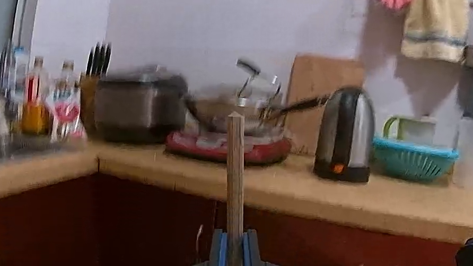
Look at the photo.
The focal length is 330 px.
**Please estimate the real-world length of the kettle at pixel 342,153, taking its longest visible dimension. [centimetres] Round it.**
22 cm

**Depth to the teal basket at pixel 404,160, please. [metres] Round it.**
0.81 m

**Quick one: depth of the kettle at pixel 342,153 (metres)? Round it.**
0.73 m

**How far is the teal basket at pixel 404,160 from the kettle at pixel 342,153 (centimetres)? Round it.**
23 cm

